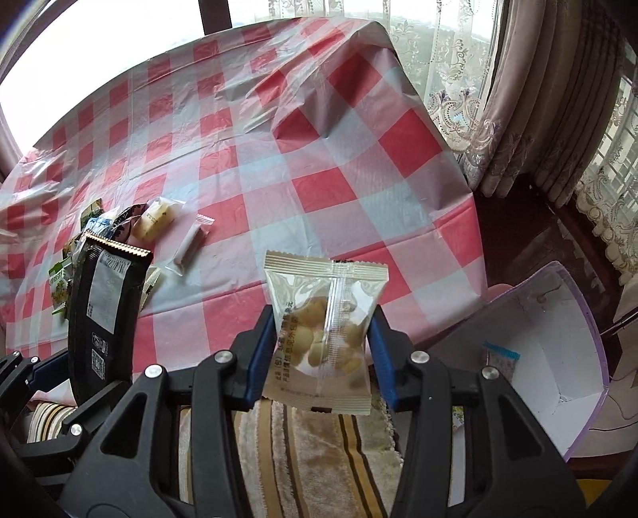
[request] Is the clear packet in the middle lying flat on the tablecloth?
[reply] No, the gripper's holding it up.
[request] Depth check: which is nearer the camera, the striped cushion located at (x=319, y=458) or the small blue-topped packet located at (x=499, y=359)?
[reply] The striped cushion is the nearer one.
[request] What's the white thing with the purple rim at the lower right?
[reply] An open bin or box
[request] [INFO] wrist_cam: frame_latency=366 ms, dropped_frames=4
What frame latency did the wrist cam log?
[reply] 366 ms
[request] How far is the spot at pixel (x=228, y=86) from where the picture was taken (inches)?
[reply] The depth is 14.0 inches.
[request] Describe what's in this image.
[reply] A black gripper holds up a clear snack packet in front of a table with a red and white checked cloth, with more wrapped items on the left, a white bin on the right and curtained windows behind.
[request] Which one is closer up, the spot at pixel (x=146, y=199) or the spot at pixel (x=409, y=400)?
[reply] The spot at pixel (x=409, y=400) is in front.
[request] Distance, the spot at pixel (x=228, y=86) to the spot at pixel (x=455, y=204) (inches)?
[reply] My estimate is 16.6 inches.
